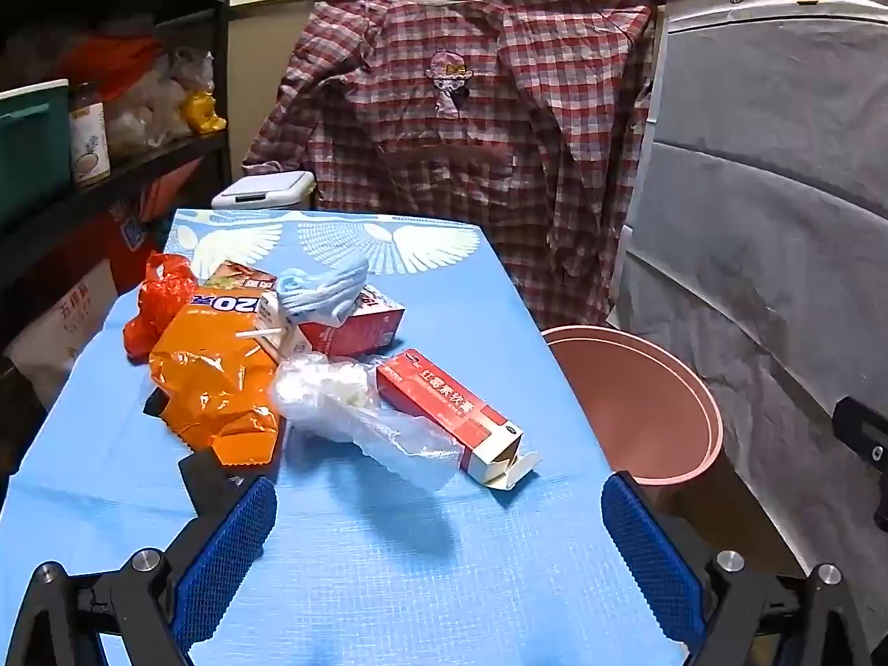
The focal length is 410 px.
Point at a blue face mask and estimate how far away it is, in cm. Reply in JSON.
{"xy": [323, 298], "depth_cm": 24.3}
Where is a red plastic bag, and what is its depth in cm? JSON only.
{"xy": [167, 286], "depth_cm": 30.0}
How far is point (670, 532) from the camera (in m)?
0.073
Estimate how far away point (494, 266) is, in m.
0.511
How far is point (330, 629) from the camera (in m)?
0.166
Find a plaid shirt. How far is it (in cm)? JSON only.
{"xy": [500, 115], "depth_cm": 69.3}
